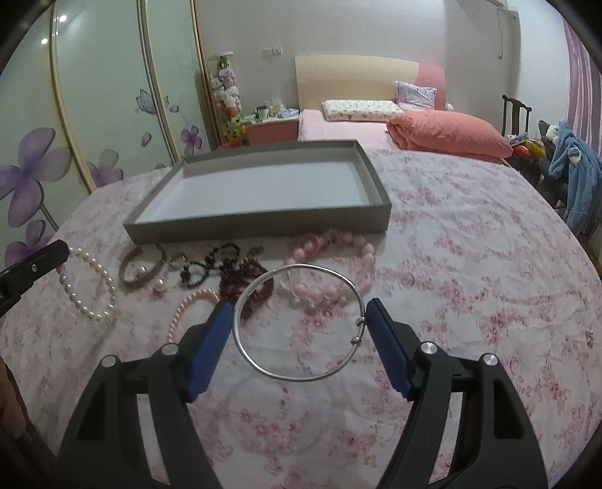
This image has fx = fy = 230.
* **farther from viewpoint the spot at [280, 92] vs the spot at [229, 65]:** The spot at [280, 92]
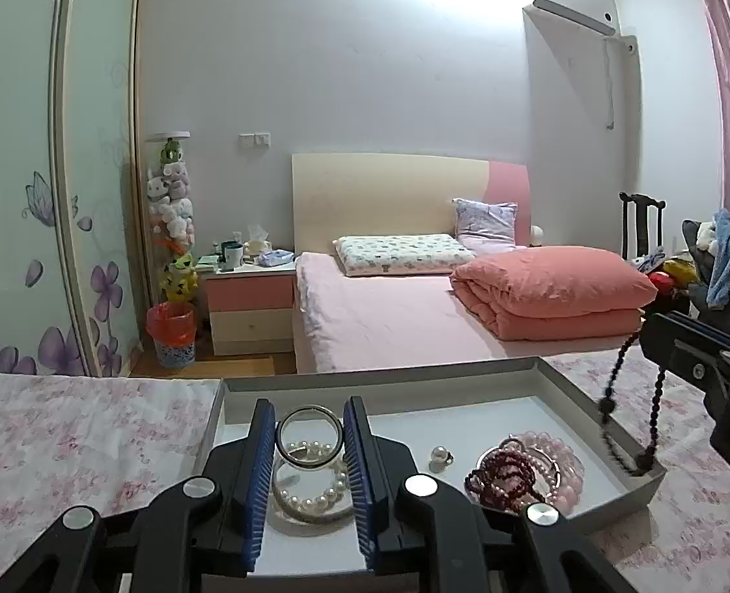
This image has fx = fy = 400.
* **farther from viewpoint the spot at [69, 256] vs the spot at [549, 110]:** The spot at [549, 110]
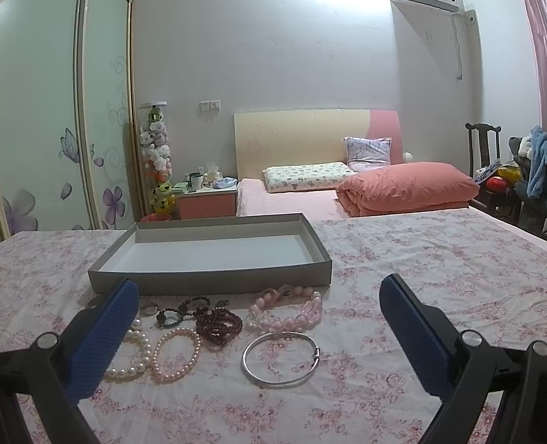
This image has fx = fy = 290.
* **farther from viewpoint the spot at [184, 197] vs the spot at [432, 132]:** The spot at [432, 132]
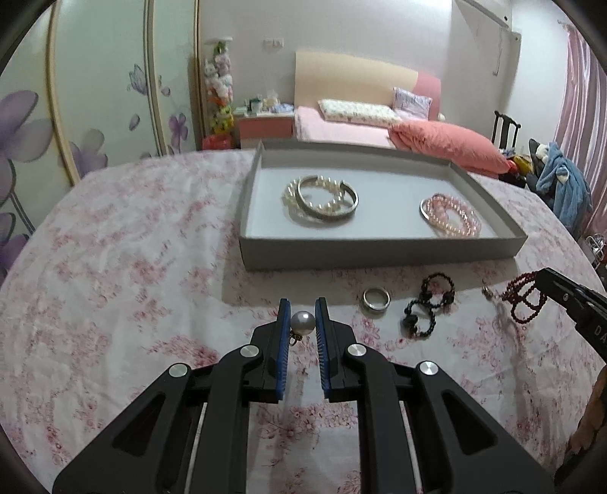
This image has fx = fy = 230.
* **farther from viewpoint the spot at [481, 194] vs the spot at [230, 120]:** The spot at [230, 120]
